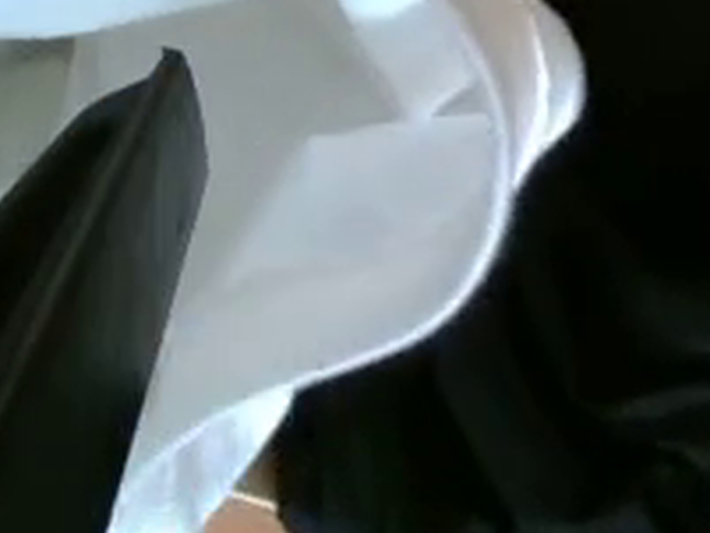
Q1. Any idea how far pixel (457, 421) is from pixel (559, 382) in inches? Number only.
A1. 1.0

Q2. Estimate how far from the lens pixel (538, 344) is. (in inches) Number only.
A2. 10.5

Q3. How far away from the viewer does pixel (665, 337) sit in inches? Number only.
A3. 10.3

Q4. what is distance of pixel (337, 517) to the camera
(in inches) Number only.
A4. 10.3

Q5. Tell me the distance from the camera to pixel (457, 421). (in inches) Number only.
A5. 10.3

Q6. 8 in — is pixel (665, 531) closer than that to the camera? Reply YES or NO.
A6. NO

